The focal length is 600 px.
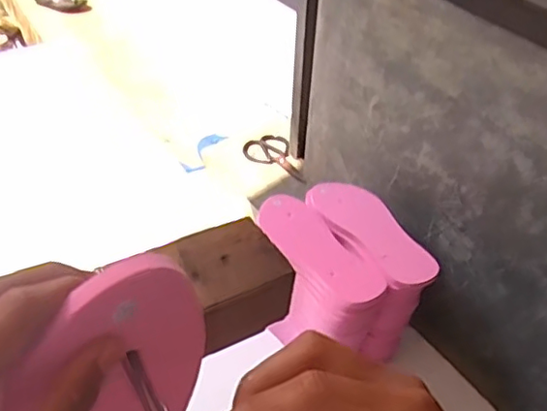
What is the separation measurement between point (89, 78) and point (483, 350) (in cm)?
161.7

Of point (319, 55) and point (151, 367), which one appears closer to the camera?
point (151, 367)

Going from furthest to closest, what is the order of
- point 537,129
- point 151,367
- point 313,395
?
point 537,129
point 151,367
point 313,395

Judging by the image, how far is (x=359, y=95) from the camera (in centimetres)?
95.6

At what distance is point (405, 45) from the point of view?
2.749ft

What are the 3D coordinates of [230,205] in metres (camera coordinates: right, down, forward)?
(-0.084, 0.001, 1.186)

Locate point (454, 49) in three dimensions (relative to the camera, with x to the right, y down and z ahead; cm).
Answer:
(23.5, -20.1, 77.3)

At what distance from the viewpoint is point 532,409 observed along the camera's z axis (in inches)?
31.97

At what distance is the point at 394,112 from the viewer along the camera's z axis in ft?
2.955

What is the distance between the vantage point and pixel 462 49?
0.764m

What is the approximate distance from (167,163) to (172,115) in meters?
0.251

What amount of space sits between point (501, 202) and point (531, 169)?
7.1 cm

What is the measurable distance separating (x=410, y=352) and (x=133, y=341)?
0.796m

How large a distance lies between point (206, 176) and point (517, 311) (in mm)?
714

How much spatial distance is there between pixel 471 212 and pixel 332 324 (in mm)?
246

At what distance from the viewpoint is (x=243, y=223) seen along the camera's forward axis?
359 mm

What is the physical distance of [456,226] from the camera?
0.855 metres

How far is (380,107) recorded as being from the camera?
0.923 m

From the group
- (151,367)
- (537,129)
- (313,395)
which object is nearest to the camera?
(313,395)

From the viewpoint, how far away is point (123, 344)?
262 mm

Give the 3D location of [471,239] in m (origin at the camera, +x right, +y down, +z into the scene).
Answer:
(0.276, 0.048, 0.835)

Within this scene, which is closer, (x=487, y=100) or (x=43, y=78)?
(x=487, y=100)

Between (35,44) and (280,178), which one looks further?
(35,44)
